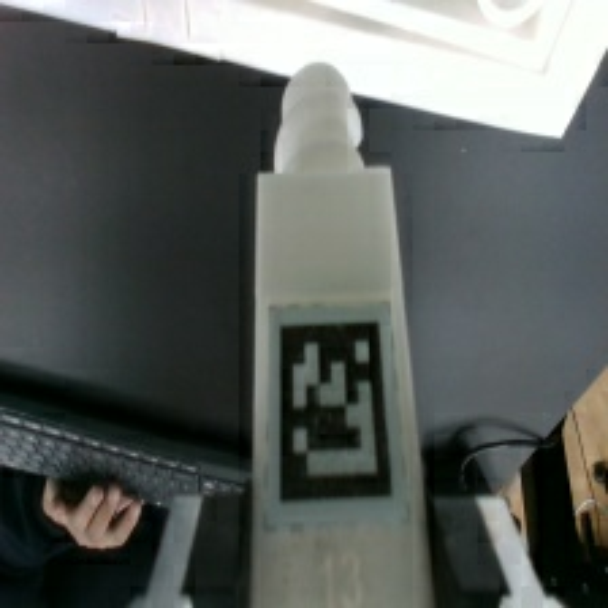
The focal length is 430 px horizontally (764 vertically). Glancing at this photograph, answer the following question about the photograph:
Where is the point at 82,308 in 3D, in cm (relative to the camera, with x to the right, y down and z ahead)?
(-20.4, 0.5, 39.0)

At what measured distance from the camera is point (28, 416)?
48.2 centimetres

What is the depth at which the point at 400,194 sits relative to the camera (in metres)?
0.286

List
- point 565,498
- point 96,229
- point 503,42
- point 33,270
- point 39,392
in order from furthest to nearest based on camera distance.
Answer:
point 565,498
point 39,392
point 33,270
point 96,229
point 503,42

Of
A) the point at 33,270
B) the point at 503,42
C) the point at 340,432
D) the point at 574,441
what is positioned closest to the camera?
the point at 340,432

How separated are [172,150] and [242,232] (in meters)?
0.061

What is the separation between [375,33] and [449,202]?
11.2cm

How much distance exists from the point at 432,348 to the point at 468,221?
3.76 inches

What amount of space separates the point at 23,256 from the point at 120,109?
155 mm

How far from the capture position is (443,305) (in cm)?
34.2

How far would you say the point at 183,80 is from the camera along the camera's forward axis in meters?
0.256

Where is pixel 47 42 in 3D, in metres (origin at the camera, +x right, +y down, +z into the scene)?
(-0.152, -0.084, 0.251)

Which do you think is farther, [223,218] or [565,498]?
[565,498]

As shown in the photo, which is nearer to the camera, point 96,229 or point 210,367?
point 96,229

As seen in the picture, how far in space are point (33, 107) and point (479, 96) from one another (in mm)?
268

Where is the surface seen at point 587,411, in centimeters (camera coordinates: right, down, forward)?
(113.4, 25.6, 174.7)

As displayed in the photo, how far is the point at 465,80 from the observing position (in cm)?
20.7

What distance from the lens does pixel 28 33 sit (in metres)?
0.248

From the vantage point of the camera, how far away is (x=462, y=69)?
204 millimetres

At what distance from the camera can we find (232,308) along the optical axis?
371 mm

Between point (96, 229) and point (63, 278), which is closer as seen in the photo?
point (96, 229)

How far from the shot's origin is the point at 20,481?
1.953 feet

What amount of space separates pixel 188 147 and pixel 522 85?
0.197 meters
